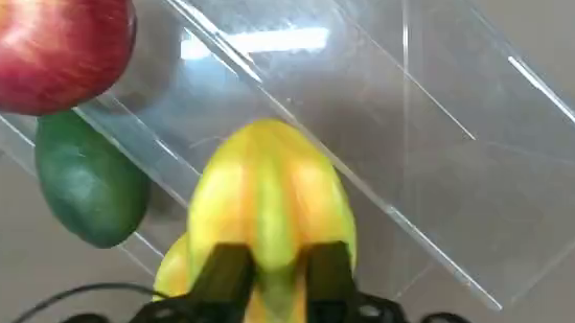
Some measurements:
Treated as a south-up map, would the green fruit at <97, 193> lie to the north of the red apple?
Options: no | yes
yes
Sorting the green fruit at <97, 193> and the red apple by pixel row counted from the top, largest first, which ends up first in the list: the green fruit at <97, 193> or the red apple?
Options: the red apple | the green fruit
the green fruit
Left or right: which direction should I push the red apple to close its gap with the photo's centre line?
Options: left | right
right
